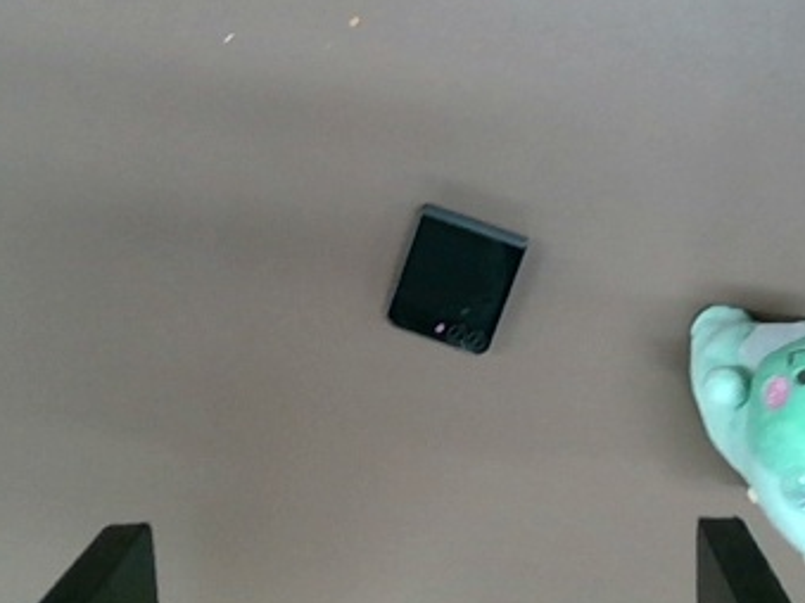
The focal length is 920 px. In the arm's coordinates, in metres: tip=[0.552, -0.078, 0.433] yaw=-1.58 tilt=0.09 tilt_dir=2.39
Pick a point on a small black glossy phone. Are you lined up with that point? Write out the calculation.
Small black glossy phone: at (464, 259)
Spot straight below the gripper: (505, 172)
Error right in the picture ~ -0.027 m
Error up in the picture ~ -0.055 m
Picture right, in the arm's axes = (cos(yaw), sin(yaw)) = (cos(-1.58), sin(-1.58)) = (-0.009, -1.000)
Picture up, in the arm's axes = (-sin(yaw), cos(yaw)) = (1.000, -0.009)
Move = error right * picture right + error up * picture up = -0.027 * (-0.009, -1.000) + (-0.055) * (1.000, -0.009) = (-0.055, 0.027) m
New position = tip + move = (0.552, -0.078) + (-0.055, 0.027) = (0.497, -0.051) m
Length of the move = sqrt((-0.055)**2 + 0.027**2) = 0.061 m
Lined up (within 0.02 m)? 0.061 >= 0.02, so no
